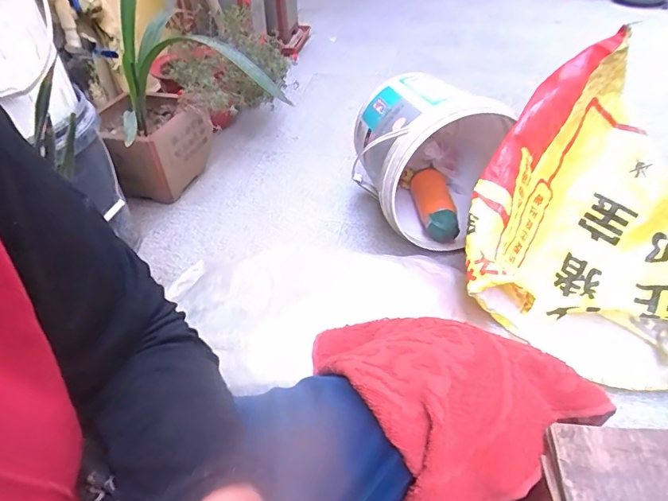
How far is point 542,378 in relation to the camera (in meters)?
0.376

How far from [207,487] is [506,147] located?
72.3 cm

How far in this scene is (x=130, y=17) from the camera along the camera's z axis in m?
1.041

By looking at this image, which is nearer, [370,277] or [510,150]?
[370,277]

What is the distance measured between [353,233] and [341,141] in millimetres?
441

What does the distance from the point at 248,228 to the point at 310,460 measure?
747 mm

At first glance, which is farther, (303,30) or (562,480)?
(303,30)

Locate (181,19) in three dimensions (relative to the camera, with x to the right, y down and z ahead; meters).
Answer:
(-0.452, -0.685, 1.335)

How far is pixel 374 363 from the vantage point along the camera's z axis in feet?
1.165

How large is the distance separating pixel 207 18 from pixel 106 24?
28.3cm

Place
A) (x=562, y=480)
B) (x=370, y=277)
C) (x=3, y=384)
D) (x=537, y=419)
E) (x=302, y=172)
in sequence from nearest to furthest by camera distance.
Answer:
(x=3, y=384) → (x=562, y=480) → (x=537, y=419) → (x=370, y=277) → (x=302, y=172)

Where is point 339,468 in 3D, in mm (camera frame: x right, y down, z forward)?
(4, 172, 355)

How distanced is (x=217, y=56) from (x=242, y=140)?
0.248m

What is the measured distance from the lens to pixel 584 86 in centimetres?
85.8

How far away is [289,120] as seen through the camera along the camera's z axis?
152.9cm

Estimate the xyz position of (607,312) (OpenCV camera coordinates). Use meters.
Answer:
(0.475, 0.109, 0.783)

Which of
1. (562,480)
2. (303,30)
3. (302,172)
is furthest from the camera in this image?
(303,30)

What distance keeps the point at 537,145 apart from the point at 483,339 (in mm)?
565

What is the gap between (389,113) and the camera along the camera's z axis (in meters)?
0.934

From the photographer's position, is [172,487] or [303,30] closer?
[172,487]

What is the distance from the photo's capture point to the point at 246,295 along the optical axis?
660mm

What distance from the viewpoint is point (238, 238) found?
103.2cm

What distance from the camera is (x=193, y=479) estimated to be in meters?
0.209
